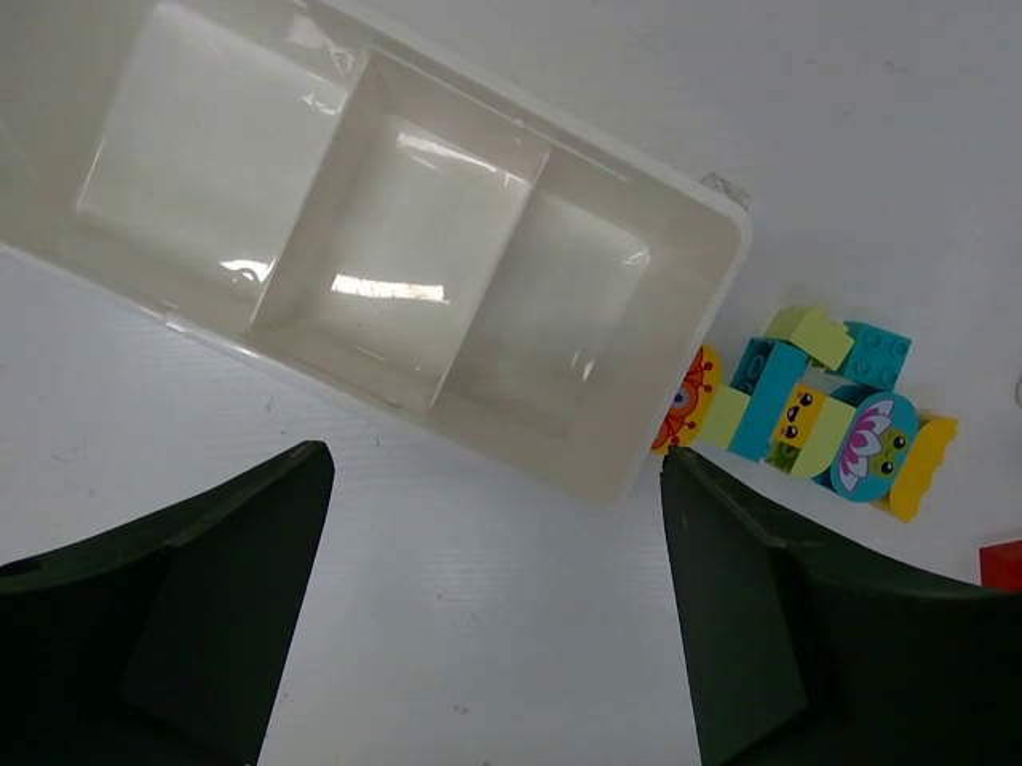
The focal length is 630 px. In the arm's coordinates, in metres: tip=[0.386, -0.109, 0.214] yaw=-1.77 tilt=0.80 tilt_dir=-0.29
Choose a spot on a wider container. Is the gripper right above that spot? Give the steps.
Wider container: at (398, 224)
Spot straight below the gripper: (470, 387)
Offset right in the picture ≈ -0.038 m
Offset up in the picture ≈ 0.088 m
Picture right, in the arm's axes = (cos(yaw), sin(yaw)) = (cos(-1.77), sin(-1.77)) = (-0.198, -0.980)
Picture up, in the arm's axes = (-sin(yaw), cos(yaw)) = (0.980, -0.198)
Move = offset right * picture right + offset up * picture up = -0.038 * (-0.198, -0.980) + 0.088 * (0.980, -0.198) = (0.094, 0.020) m
New position = tip + move = (0.386, -0.109) + (0.094, 0.020) = (0.480, -0.089) m
Distance to move = sqrt(0.094^2 + 0.020^2) = 0.096 m
Lined up (within 0.02 m)? 0.096 >= 0.02, so no
